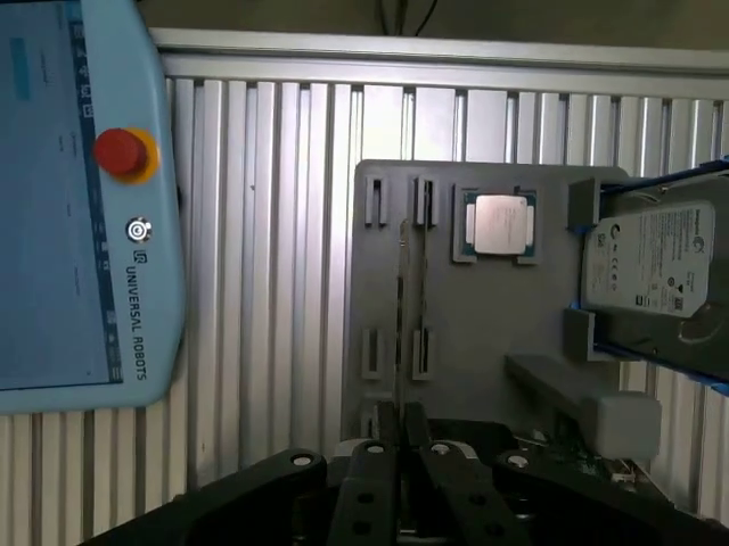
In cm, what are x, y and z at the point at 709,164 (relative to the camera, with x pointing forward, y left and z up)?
(22.0, -17.2, 5.7)

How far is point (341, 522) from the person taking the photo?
0.077 m

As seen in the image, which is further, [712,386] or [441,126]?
[441,126]

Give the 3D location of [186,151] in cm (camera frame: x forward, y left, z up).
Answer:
(33.8, 13.5, 9.6)

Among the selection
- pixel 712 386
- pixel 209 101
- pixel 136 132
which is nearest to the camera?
pixel 712 386

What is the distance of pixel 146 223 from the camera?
30.1 cm

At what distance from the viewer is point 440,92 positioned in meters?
0.340

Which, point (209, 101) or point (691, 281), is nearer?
point (691, 281)

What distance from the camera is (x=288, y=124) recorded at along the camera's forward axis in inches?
13.38

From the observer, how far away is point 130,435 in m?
0.344

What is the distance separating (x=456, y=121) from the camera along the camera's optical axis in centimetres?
34.3

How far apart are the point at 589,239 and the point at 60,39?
0.386 m

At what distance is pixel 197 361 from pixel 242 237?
102mm

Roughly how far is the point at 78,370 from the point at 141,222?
0.115m

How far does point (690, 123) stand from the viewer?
34.6cm

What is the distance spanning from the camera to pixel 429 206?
1.040 ft

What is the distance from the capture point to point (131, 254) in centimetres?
30.3

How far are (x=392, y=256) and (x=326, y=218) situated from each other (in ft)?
0.191

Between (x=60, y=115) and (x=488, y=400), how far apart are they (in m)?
0.363

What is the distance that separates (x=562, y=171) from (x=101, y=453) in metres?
0.413

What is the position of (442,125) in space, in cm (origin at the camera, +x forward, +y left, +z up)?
(34.0, -6.0, 11.6)

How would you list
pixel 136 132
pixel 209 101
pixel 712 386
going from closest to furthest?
pixel 712 386, pixel 136 132, pixel 209 101

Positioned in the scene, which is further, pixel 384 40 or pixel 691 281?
pixel 384 40
